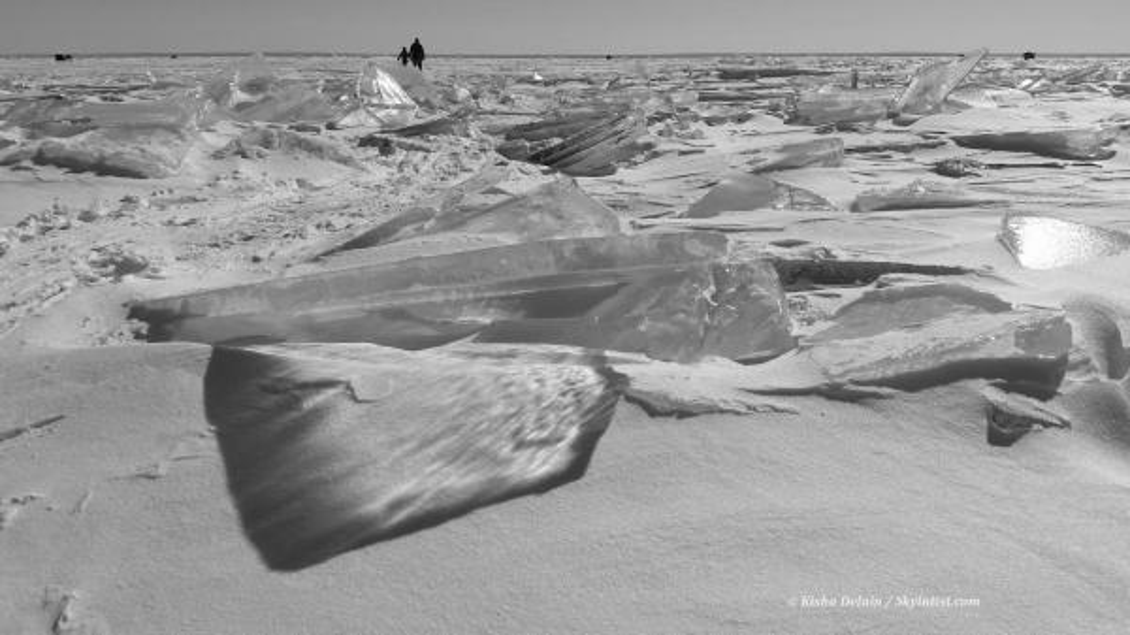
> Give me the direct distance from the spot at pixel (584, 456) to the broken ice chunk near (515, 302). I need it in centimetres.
Roughly 56.5 cm
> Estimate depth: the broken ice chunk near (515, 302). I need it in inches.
Roughly 88.4 in
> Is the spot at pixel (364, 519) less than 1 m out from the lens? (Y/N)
N
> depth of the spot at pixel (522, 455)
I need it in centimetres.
Roughly 173.0 cm
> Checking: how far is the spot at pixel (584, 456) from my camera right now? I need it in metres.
Roughly 1.751 m
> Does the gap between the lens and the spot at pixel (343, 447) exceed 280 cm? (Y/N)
N
